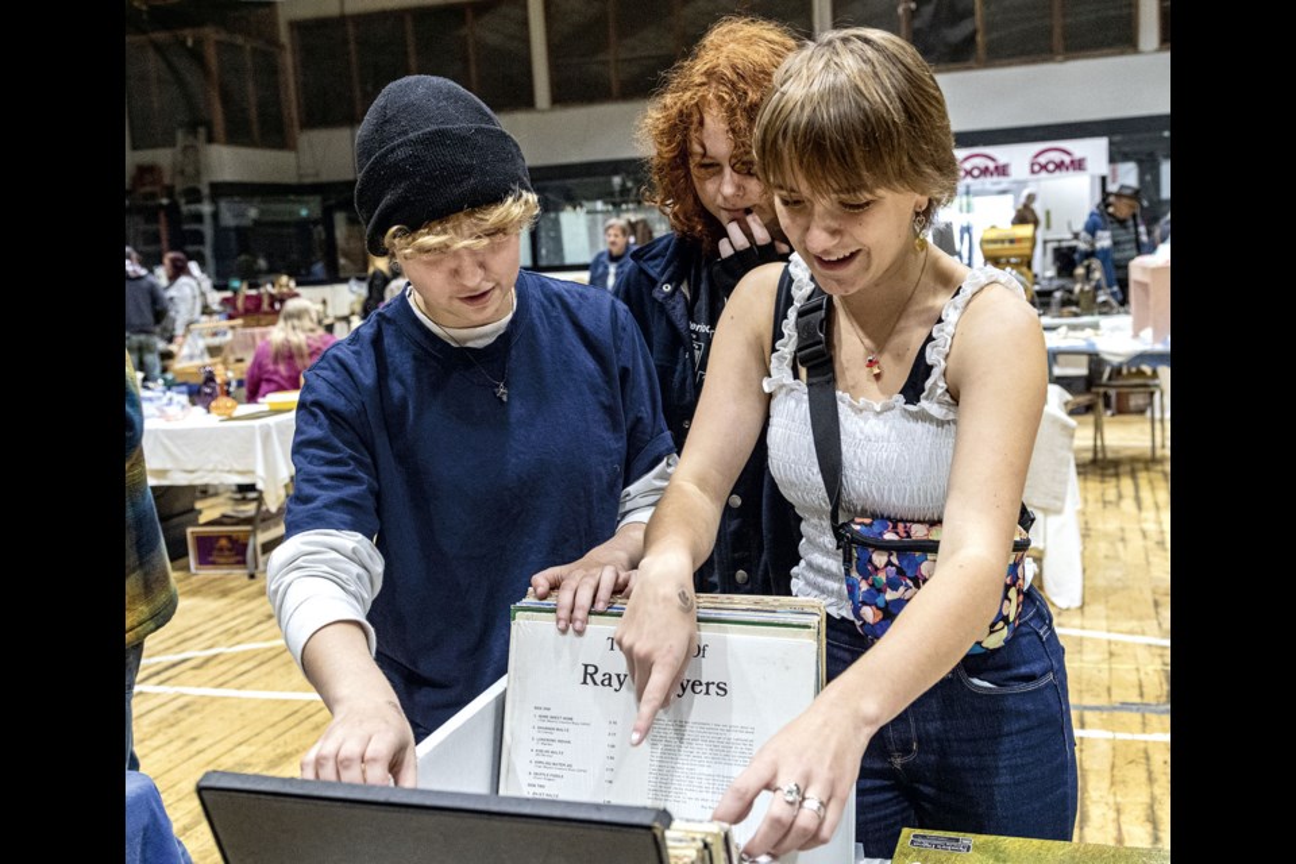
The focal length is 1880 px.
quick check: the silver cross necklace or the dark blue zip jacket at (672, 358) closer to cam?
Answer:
the silver cross necklace
